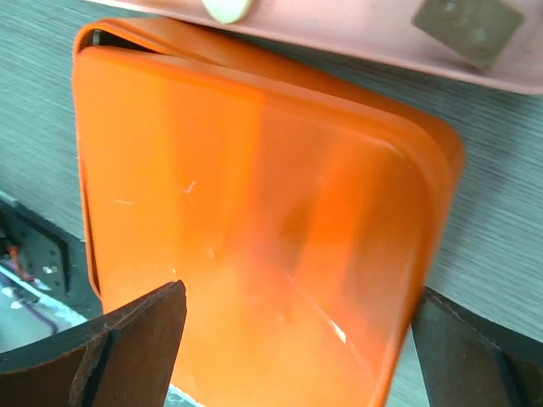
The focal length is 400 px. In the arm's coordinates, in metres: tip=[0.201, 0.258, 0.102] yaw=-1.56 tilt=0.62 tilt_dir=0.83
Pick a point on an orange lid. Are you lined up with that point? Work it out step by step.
Orange lid: pixel (250, 176)
Going straight down, the gripper lands at: (303, 284)
Offset right in the image ≈ -0.025 m
Offset up in the image ≈ 0.039 m
Image right, in the arm's axes = (cos(yaw), sin(yaw)) = (cos(-1.56), sin(-1.56)) = (0.011, -1.000)
Image up, in the arm's axes = (-sin(yaw), cos(yaw)) = (1.000, 0.011)
Move = offset right × image right + offset up × image up = -0.025 × (0.011, -1.000) + 0.039 × (1.000, 0.011) = (0.039, 0.025) m
Target = tip + move = (0.201, 0.258) + (0.039, 0.025) = (0.240, 0.283) m
Distance to move = √(0.039² + 0.025²) = 0.046 m
Lined up (within 0.02 m)? 0.046 ≥ 0.02, so no
